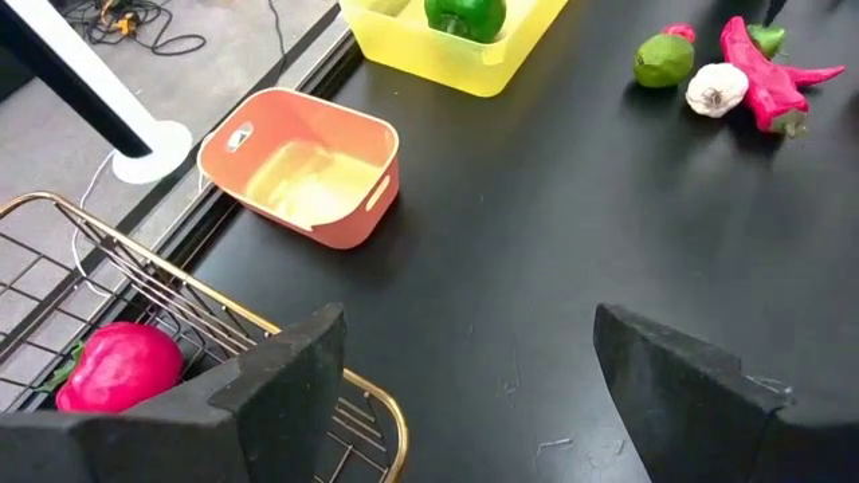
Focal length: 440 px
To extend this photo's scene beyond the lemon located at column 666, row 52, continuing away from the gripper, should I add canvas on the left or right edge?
right
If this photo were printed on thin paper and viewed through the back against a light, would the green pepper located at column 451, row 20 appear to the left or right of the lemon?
right
